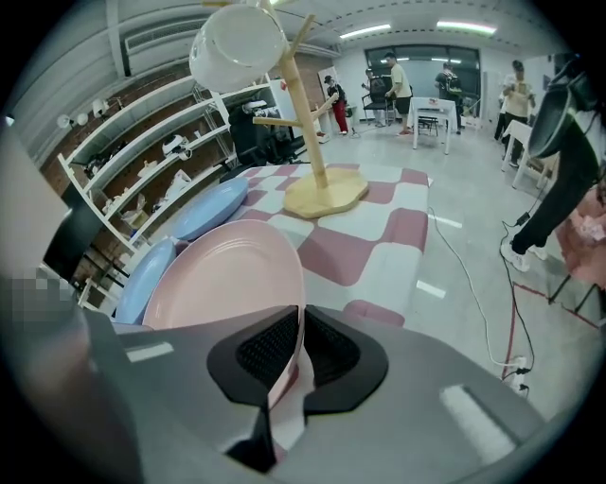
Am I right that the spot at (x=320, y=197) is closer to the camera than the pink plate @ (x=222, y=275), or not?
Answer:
No.
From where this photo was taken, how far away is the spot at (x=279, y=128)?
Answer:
63.2 in.
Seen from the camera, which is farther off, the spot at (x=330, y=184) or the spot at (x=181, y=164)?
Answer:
The spot at (x=181, y=164).
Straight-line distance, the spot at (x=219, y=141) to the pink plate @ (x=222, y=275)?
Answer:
108.1 in.
